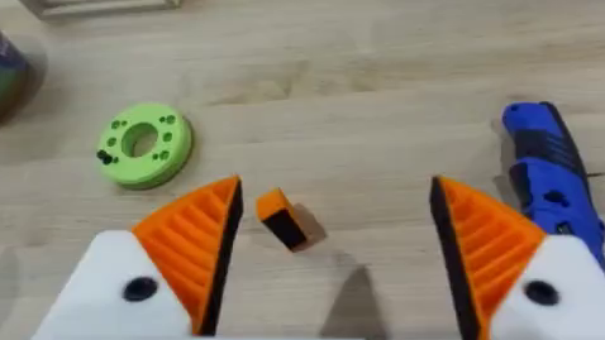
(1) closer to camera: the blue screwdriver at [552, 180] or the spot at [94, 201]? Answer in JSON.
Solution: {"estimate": "blue screwdriver at [552, 180]"}
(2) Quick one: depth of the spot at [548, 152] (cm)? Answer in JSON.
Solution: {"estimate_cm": 34.4}
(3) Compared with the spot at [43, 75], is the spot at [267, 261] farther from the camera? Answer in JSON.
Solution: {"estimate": false}
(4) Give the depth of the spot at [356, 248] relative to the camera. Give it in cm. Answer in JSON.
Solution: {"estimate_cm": 38.3}
